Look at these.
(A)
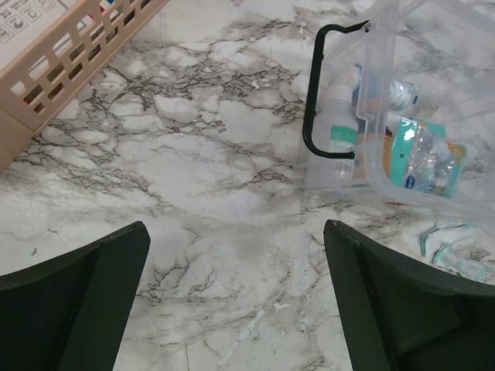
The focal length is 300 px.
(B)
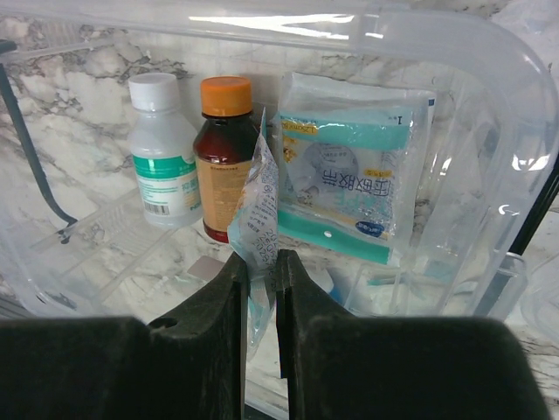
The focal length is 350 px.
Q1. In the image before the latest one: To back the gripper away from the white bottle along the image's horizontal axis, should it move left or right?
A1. left

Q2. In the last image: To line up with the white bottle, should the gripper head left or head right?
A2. left

